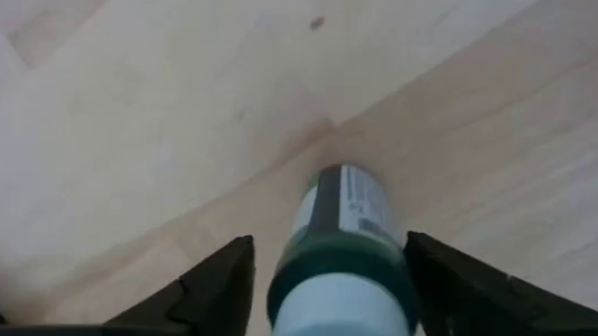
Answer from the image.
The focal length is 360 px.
I need the actual distance from the spot at (x=57, y=244) to the spot at (x=158, y=269), not the on-screen one. -> Estimated: 5.5 centimetres.
What's the distance from my viewpoint to the spot at (x=353, y=282)? -> Looks like 7.1 centimetres.
Of the two, the spot at (x=57, y=244) and the spot at (x=557, y=242), which one is farther back? -> The spot at (x=57, y=244) is the more distant one.
